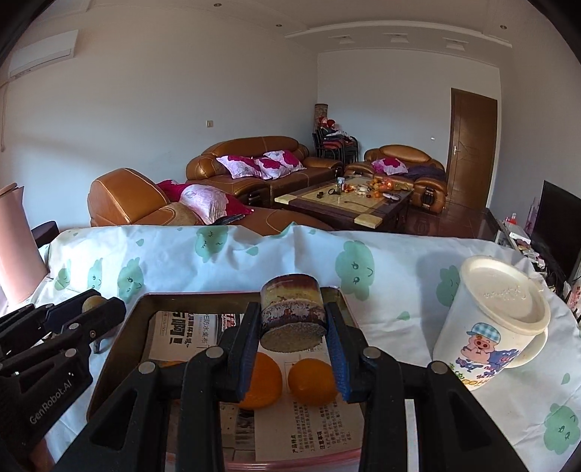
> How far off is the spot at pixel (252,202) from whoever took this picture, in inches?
Depth: 83.3 in.
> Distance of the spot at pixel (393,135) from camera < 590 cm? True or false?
True.
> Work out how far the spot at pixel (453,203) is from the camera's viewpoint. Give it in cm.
332.1 cm.
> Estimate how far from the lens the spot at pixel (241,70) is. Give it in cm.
Somewhere near 256.8 cm.
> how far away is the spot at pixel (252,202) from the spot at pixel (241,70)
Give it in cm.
roughly 209.0 cm
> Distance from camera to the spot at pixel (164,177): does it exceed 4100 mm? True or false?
False.
